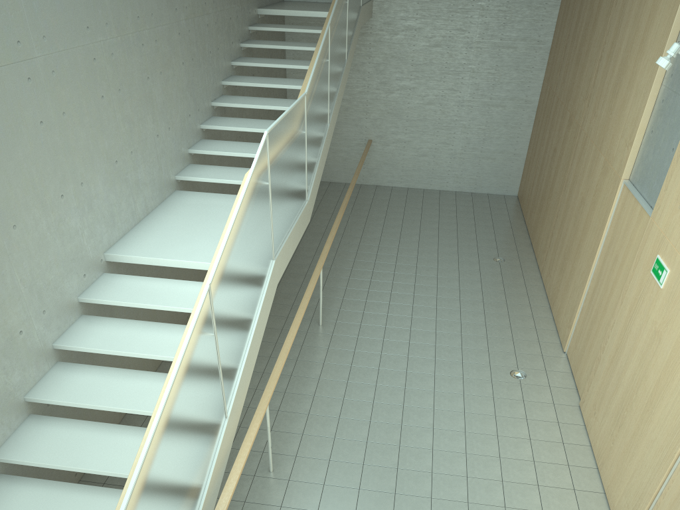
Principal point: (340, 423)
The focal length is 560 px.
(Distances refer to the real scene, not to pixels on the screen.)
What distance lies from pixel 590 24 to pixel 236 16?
471 cm

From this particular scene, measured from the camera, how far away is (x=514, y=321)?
24.5ft

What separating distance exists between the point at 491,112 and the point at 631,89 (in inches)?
217

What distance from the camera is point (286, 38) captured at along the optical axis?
1026 cm

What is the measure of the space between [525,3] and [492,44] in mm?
734

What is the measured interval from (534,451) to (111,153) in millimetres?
4772

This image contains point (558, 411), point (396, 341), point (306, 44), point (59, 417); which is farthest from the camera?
point (306, 44)

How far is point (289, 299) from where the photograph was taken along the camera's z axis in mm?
7781

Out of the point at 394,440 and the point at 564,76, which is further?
the point at 564,76

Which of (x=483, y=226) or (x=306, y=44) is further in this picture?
(x=483, y=226)

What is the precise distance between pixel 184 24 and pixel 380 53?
5291 mm

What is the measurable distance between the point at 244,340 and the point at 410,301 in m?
4.10

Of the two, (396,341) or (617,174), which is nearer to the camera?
(617,174)

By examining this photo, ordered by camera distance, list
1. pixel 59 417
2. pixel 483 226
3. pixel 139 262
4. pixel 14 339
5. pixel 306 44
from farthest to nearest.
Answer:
1. pixel 483 226
2. pixel 306 44
3. pixel 139 262
4. pixel 59 417
5. pixel 14 339

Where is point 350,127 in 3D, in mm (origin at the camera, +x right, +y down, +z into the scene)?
(214, -5793, 11040)

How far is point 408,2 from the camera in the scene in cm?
967

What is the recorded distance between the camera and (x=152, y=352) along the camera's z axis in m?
4.39

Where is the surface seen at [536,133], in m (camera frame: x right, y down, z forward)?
(3.54, -5.21, 10.13)

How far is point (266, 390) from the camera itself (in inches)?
187

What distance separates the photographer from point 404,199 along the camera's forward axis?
1104 centimetres

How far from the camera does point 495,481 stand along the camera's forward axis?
17.1 ft

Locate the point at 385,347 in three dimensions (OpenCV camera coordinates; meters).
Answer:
(0.56, -0.93, 6.90)

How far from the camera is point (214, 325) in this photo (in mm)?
3534
